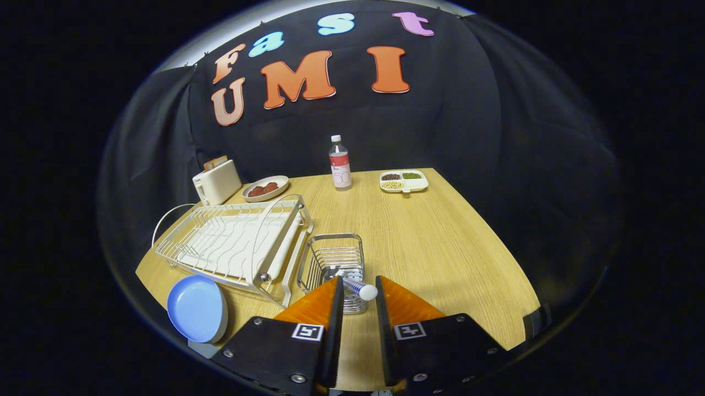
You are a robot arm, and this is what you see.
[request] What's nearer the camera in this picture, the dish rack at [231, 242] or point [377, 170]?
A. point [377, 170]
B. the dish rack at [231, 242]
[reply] B
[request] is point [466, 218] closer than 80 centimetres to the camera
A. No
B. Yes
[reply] B
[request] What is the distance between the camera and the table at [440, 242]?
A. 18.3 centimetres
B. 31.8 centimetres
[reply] B
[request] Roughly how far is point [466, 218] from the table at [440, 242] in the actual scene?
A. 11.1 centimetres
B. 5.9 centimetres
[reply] A
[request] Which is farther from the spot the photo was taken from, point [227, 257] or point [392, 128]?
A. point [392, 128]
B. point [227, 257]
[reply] A
